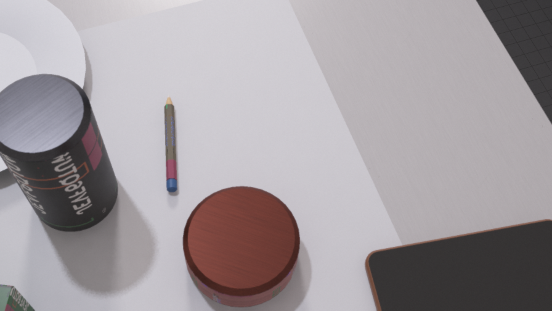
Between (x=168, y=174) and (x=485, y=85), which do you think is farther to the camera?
(x=485, y=85)

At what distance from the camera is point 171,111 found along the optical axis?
1.968 feet

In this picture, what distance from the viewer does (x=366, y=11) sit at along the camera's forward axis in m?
0.672

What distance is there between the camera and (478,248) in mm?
552

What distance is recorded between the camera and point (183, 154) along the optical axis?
1.936 feet

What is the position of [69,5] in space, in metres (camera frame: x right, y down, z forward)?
(-0.189, -0.137, 0.662)

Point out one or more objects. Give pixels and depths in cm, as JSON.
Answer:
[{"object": "can", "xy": [241, 246], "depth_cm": 51.7}, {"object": "pencil", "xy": [170, 146], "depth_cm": 58.4}]

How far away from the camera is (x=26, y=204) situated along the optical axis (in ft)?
1.849

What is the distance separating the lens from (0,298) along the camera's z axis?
464 mm

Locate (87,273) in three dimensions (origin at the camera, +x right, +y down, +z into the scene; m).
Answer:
(-0.140, 0.087, 0.539)

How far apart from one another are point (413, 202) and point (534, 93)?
3.731ft

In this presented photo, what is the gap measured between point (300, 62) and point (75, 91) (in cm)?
22.9

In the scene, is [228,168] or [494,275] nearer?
[494,275]

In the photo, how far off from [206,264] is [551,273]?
10.21 inches

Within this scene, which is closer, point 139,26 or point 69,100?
point 69,100

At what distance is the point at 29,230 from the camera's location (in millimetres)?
554

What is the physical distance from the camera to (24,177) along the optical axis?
47.4 cm

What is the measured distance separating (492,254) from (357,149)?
135 mm
